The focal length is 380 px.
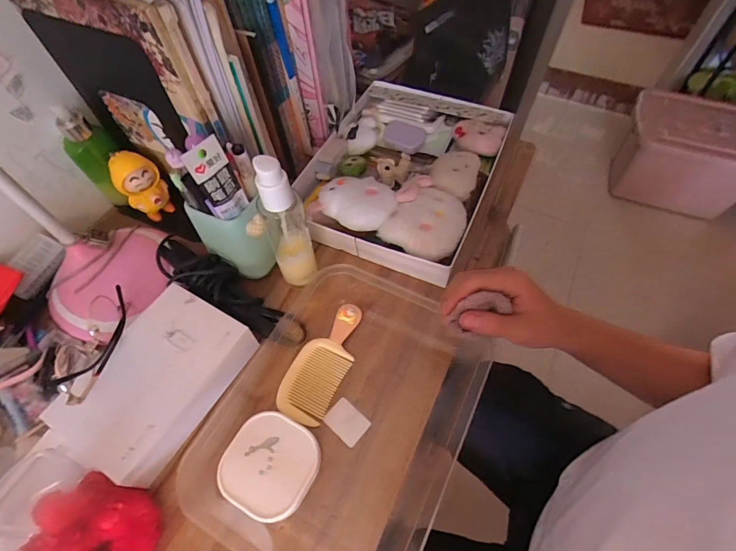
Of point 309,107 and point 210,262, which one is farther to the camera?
point 309,107

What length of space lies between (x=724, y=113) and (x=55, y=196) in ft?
6.792

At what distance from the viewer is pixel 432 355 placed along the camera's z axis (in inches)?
16.09

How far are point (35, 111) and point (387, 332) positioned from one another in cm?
45.4

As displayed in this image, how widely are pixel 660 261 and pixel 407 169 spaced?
1.634 metres

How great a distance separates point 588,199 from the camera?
1.538m

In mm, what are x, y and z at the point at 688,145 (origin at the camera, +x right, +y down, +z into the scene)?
(1158, -471, 1369)

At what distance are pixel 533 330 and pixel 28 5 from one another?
0.554m

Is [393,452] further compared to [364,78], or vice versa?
[364,78]

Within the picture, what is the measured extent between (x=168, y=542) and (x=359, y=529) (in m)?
0.163

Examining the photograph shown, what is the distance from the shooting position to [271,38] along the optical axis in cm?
41.9

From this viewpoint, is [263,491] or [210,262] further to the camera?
[210,262]

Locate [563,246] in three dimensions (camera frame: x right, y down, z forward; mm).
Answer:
(838, -126, 1625)

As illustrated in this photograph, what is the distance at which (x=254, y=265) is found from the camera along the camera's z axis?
0.438 meters

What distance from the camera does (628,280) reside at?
5.587 ft

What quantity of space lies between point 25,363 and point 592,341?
0.574 m

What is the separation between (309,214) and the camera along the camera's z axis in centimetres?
46.7

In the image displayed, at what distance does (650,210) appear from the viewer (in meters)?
1.525

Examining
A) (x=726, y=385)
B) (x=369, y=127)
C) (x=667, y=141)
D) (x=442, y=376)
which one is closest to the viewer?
(x=726, y=385)

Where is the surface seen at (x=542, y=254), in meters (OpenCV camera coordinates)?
(0.755, -0.091, 1.640)

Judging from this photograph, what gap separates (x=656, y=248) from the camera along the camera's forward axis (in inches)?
63.45

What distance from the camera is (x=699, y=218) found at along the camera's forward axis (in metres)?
1.492

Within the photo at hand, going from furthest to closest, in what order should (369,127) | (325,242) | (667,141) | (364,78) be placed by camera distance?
(667,141) > (364,78) > (369,127) > (325,242)
